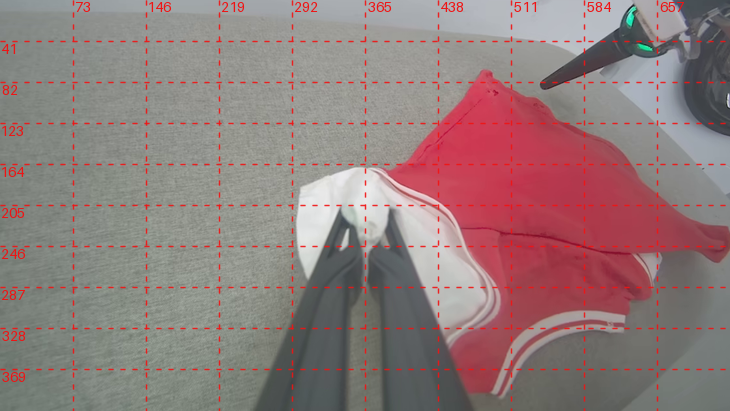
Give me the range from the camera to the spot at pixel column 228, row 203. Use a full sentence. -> As far as I can tell, the spot at pixel column 228, row 203 is 22.3 centimeters from the camera.
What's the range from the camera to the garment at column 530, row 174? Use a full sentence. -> The estimated depth of the garment at column 530, row 174 from the camera is 30.5 centimeters.
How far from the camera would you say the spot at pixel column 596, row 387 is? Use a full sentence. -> In camera coordinates, the spot at pixel column 596, row 387 has a depth of 23.0 centimeters.
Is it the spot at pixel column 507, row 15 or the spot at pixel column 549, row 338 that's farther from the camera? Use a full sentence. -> Between the spot at pixel column 507, row 15 and the spot at pixel column 549, row 338, the object deeper in the scene is the spot at pixel column 507, row 15.
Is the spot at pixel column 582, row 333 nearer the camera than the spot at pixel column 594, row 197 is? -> Yes
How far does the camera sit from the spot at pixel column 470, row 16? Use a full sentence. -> The depth at the spot at pixel column 470, row 16 is 69.0 centimeters.
